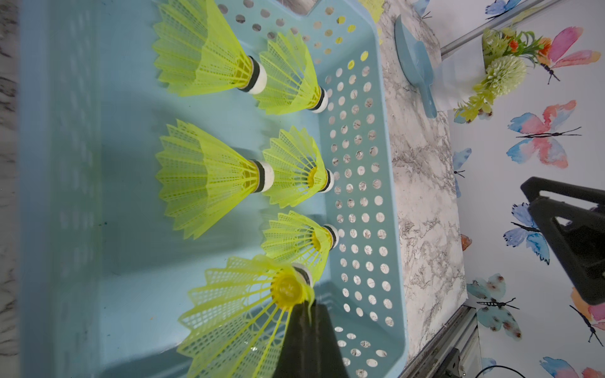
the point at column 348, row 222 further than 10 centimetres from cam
Yes.
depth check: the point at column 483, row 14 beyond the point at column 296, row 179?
Yes.
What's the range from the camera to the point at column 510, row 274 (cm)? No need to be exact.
55 centimetres.
